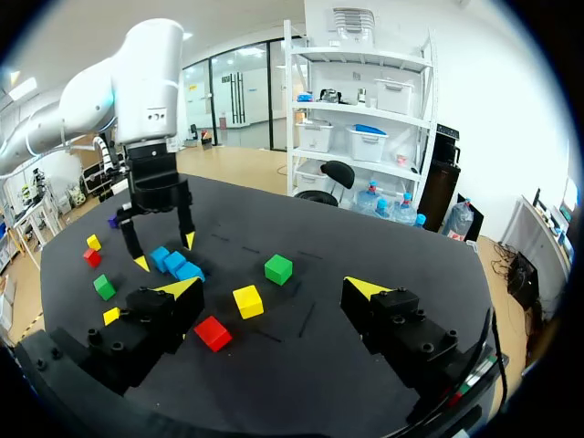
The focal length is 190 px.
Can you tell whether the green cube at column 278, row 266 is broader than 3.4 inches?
No
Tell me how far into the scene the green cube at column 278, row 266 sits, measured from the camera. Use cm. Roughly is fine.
Approx. 27 centimetres
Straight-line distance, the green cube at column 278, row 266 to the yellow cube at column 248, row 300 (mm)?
Approx. 70 millimetres
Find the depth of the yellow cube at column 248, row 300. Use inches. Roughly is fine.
Approx. 9 inches
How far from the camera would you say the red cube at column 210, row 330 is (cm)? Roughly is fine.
Approx. 18 centimetres
